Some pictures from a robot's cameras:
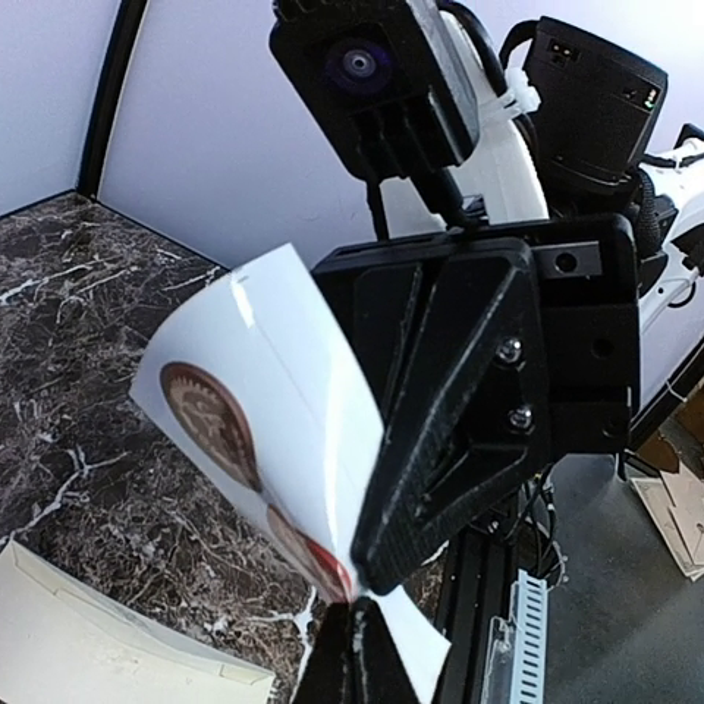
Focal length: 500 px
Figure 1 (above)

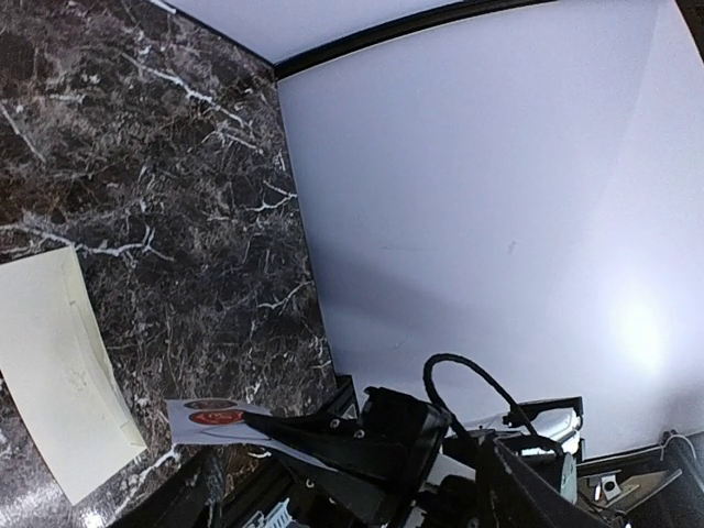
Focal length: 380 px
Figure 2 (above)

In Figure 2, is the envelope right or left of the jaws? left
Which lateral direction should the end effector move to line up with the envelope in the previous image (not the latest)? left
